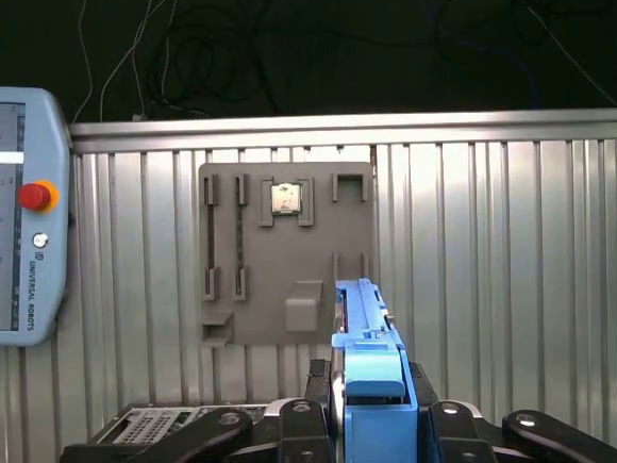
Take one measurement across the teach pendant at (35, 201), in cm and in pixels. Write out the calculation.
Actual size ~ 29.2 cm
Edge pixels: (35, 88), (35, 344)
Size in the image = 344 - 88 = 256 px
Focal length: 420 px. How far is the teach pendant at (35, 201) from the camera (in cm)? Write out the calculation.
Distance = focal length * actual size / size in the image = 420 * 29.2 / 256 = 47.9 cm
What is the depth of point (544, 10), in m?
1.334
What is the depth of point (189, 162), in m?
0.510
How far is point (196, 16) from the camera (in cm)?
133.7
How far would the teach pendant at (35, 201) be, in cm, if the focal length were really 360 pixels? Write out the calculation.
Distance = focal length * actual size / size in the image = 360 * 29.2 / 256 = 41.1 cm
